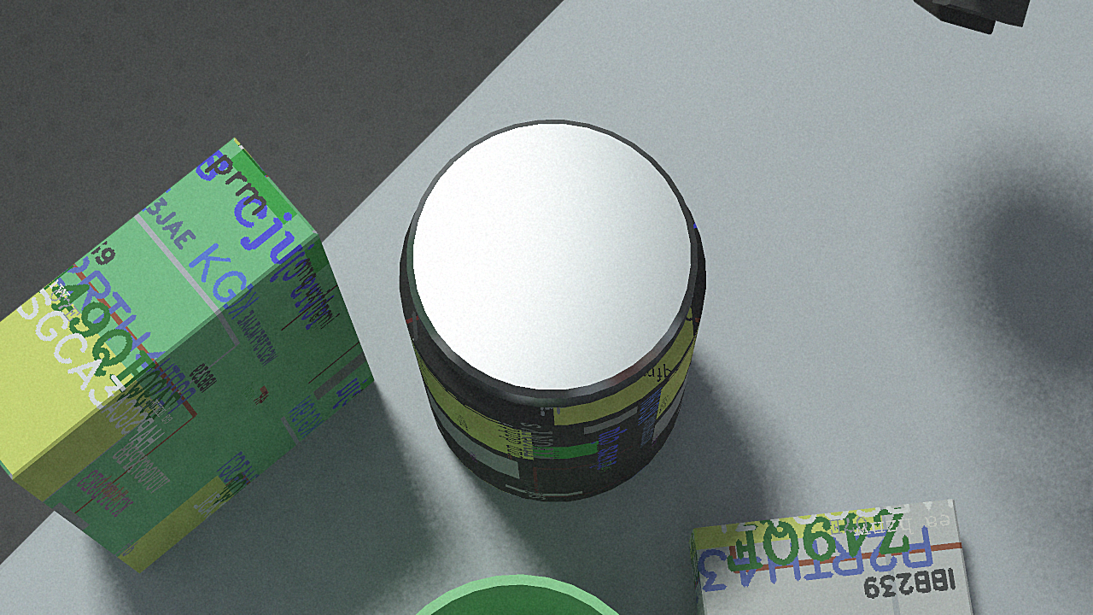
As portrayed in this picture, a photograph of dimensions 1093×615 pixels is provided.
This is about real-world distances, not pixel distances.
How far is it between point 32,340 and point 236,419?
0.102 m

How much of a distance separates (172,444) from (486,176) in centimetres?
12.2

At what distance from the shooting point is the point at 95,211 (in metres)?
1.508

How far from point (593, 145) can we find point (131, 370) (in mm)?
140

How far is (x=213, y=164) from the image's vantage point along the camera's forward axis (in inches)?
22.50

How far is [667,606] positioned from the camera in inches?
27.93

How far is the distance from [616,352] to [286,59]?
99.6cm

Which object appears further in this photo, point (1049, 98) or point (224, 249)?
point (1049, 98)

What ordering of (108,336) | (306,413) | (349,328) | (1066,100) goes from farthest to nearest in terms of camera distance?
1. (1066,100)
2. (306,413)
3. (349,328)
4. (108,336)

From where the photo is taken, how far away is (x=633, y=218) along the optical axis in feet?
1.935

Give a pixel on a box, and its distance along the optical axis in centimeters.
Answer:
(176, 360), 56.7 centimeters

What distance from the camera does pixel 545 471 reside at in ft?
2.166

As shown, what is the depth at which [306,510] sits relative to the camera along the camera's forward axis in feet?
2.359

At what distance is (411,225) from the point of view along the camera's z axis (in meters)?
0.592

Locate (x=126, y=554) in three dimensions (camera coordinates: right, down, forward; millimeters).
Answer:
(-132, 78, 684)

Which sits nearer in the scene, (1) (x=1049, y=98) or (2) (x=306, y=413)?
(2) (x=306, y=413)

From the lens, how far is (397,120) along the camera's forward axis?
152.3cm

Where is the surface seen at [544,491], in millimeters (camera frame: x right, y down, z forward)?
(-1, 59, 694)
